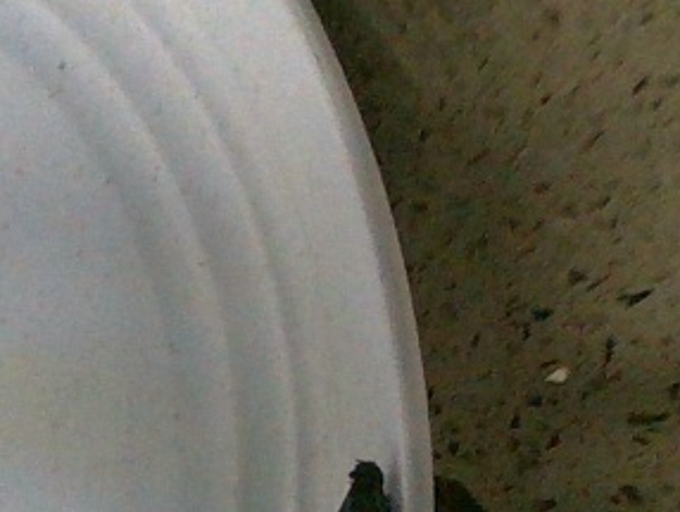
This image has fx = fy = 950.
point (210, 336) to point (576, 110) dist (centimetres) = 5.5
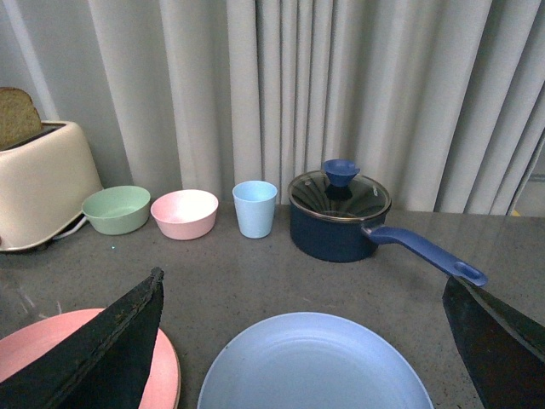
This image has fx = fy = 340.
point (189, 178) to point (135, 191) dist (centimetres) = 10.9
